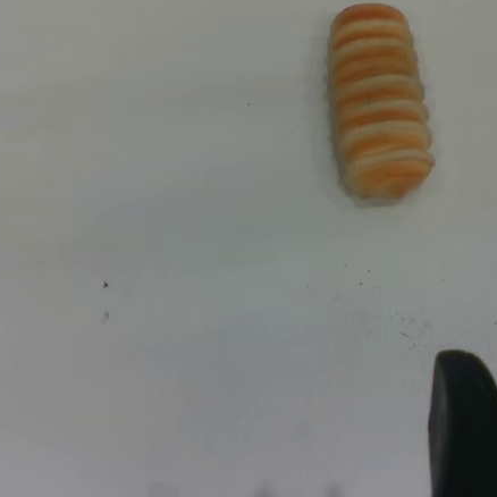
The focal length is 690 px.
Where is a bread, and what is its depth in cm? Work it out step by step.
Pixel: (377, 91)
Edges: (331, 107), (423, 96)
Span in the image = sqrt((423 - 331)**2 + (107 - 96)**2) = 93 px
Physical span ~ 6.3 cm
Distance from the camera = focal length * physical span / span in the image = 690 * 6.3 / 93 = 46.7 cm
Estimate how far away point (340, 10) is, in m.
0.53
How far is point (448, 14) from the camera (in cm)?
53.4
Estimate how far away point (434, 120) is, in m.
0.50
